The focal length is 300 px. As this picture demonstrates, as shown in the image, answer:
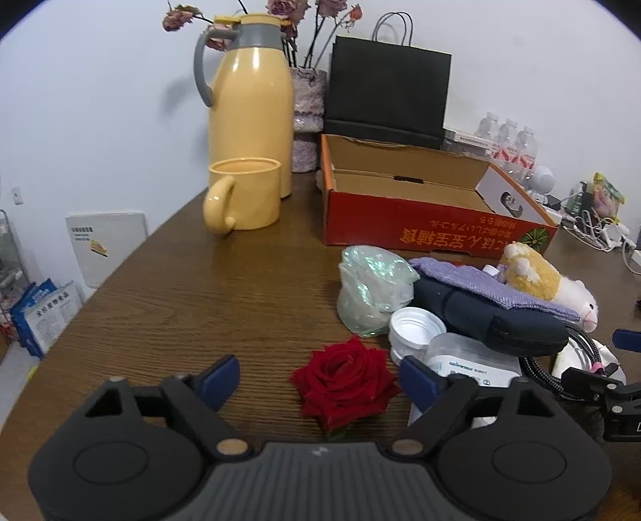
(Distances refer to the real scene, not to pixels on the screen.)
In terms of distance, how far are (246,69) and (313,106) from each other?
23.8 centimetres

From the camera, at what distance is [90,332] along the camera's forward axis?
7.76 inches

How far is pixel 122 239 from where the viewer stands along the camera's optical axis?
0.852 metres

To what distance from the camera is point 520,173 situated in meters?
0.623

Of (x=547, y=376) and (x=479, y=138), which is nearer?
(x=547, y=376)

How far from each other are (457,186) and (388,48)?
331 millimetres

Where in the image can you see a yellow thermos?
(252, 112)

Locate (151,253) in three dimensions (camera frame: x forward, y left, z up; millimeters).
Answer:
(307, 199, 43)

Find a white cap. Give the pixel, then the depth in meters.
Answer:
[417,329], 0.195 meters

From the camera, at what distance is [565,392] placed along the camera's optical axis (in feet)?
0.514

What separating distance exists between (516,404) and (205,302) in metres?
0.236

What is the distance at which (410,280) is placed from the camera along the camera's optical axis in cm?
21.6

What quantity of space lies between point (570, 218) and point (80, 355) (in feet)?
3.568

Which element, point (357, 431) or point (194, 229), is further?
point (194, 229)

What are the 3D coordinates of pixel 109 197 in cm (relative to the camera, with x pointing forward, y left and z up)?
(77.3, 70.4, 30.6)

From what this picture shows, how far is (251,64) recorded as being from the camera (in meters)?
0.327

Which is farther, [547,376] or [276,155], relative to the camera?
[276,155]

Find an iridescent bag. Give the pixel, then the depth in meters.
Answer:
[373, 289], 0.204 meters

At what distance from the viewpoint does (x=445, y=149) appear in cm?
56.4

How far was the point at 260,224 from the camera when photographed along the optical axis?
0.366 metres
